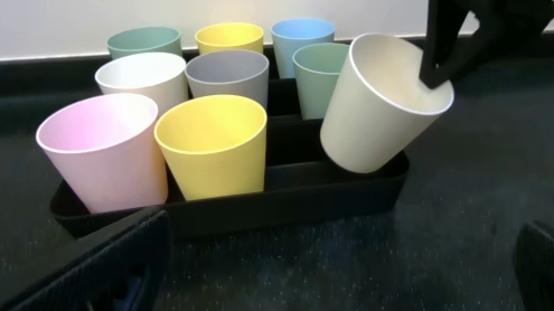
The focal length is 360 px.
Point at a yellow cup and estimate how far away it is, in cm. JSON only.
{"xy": [210, 131], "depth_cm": 29.3}
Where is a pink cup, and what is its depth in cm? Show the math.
Pixel: (96, 135)
Edge pixels: (93, 97), (108, 210)
Size in pixels = sqrt((108 - 93)**2 + (210 - 97)**2) = 114 px
Actual size ~ 8.5 cm
Distance = focal length * actual size / size in pixels = 360 * 8.5 / 114 = 26.8 cm
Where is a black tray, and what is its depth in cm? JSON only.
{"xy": [315, 191], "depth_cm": 26.9}
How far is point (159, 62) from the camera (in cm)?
35.9
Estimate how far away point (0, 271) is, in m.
0.252
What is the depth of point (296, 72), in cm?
35.1
